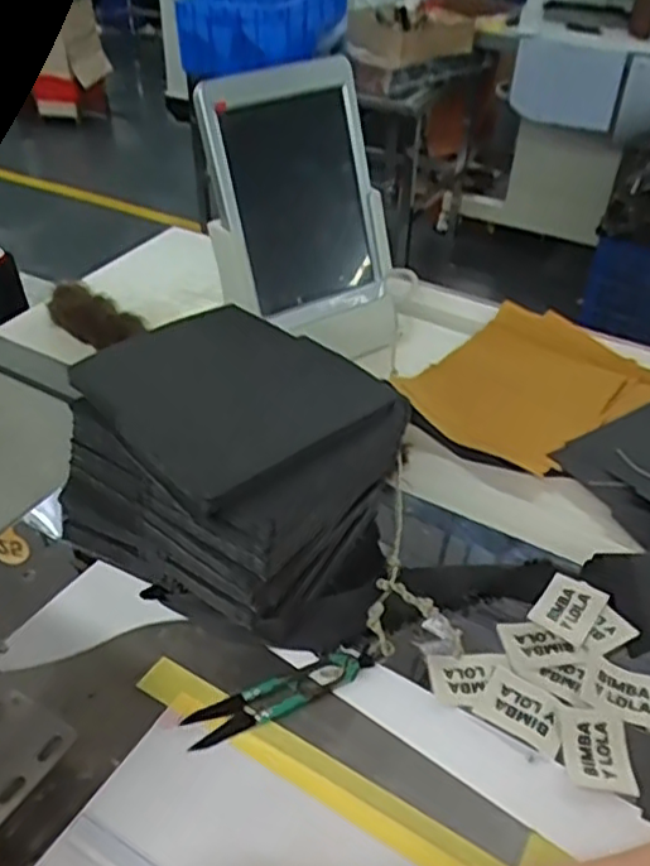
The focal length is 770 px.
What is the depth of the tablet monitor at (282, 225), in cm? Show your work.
Edge pixels: (298, 62), (355, 360)
True span ≈ 25.1 cm
Apparent span = sqrt((355 - 298)^2 + (360 - 62)^2) = 303 px
Depth = focal length * true span / apparent span = 770 * 25.1 / 303 = 63.8 cm
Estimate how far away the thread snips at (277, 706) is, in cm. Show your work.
Edge pixels: (199, 740), (371, 666)
True span ≈ 10.6 cm
Apparent span = sqrt((371 - 199)^2 + (740 - 666)^2) = 187 px
Depth = focal length * true span / apparent span = 770 * 10.6 / 187 = 43.6 cm
